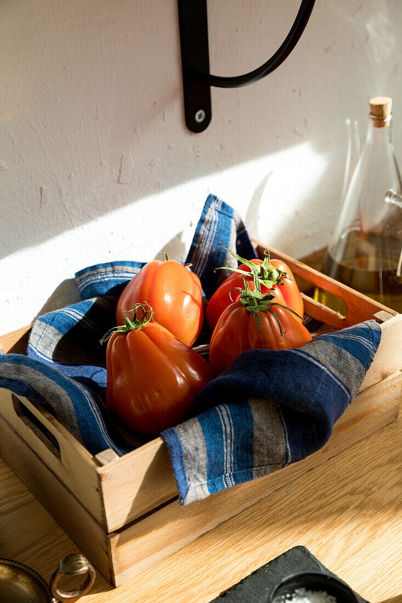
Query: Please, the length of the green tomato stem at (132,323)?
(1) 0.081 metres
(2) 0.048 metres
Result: (2) 0.048 metres
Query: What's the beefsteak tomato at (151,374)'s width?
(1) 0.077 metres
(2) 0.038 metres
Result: (1) 0.077 metres
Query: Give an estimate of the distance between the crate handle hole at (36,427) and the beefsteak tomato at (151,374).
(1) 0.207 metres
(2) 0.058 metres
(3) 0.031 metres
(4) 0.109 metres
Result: (4) 0.109 metres
